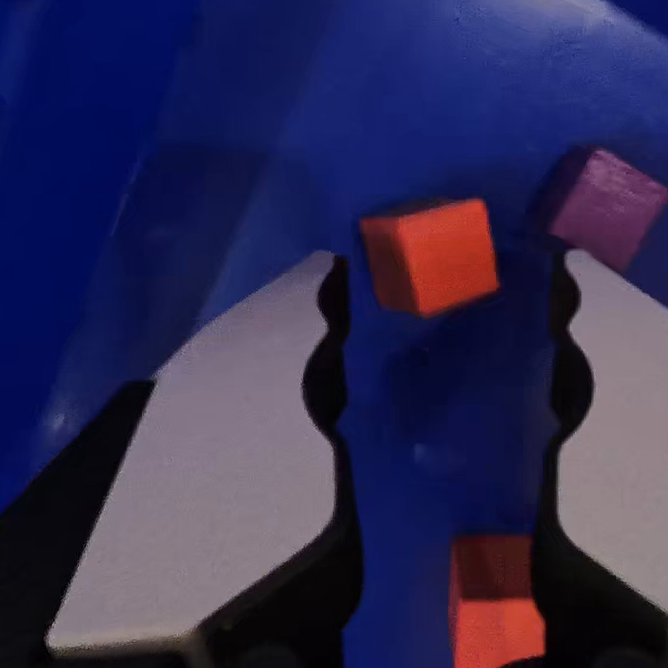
The depth of the purple cube at pixel (600, 206) is 128 mm.
The depth of the red cube at pixel (428, 267) is 134 mm.
The depth of the blue box at pixel (4, 30) is 97 mm.
The depth of the point at (20, 54) is 103 mm.
The depth of the point at (276, 248) is 161 mm.
